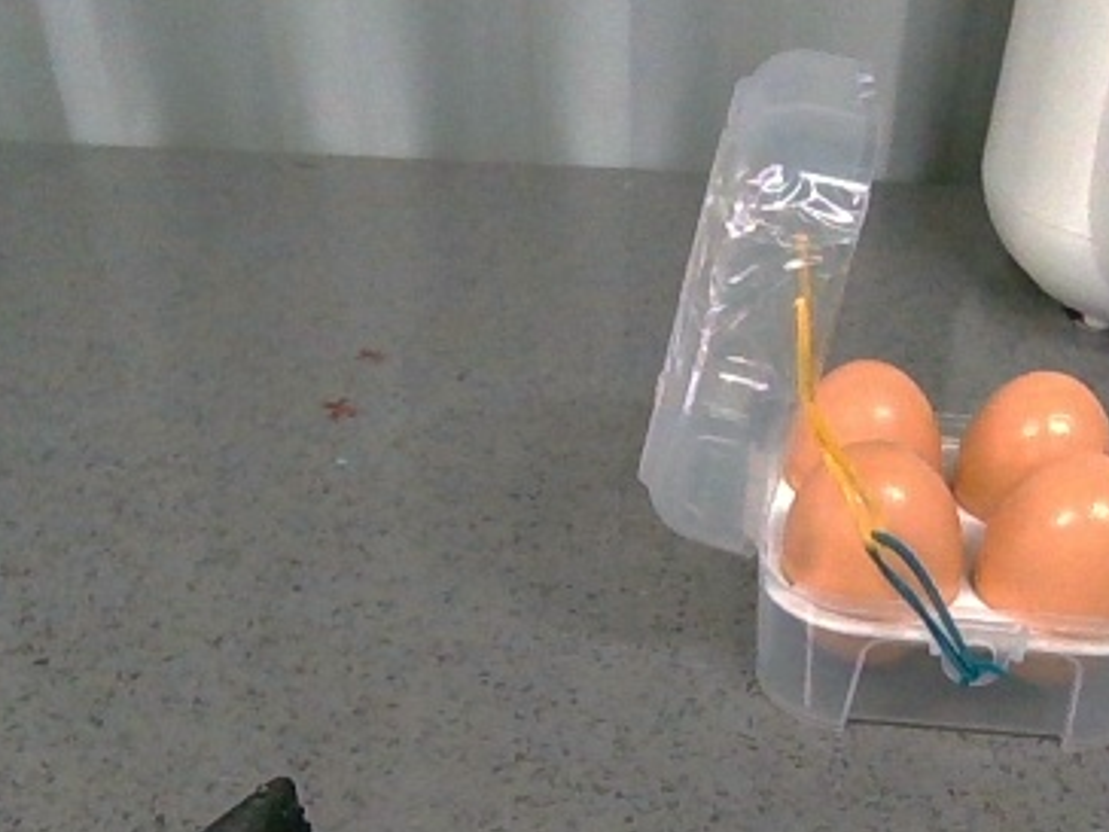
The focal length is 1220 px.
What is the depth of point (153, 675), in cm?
29.3
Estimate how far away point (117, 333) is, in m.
0.476
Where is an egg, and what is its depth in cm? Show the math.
Pixel: (1073, 544)
Endpoints: (1069, 455), (1069, 623)
Size in pixels = 623 - 455 = 168 px
True size ~ 3.9 cm
Distance from the camera = focal length * true size / size in pixels = 1220 * 3.9 / 168 = 28.3 cm
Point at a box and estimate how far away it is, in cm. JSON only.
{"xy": [796, 163], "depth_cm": 22.5}
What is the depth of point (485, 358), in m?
0.471
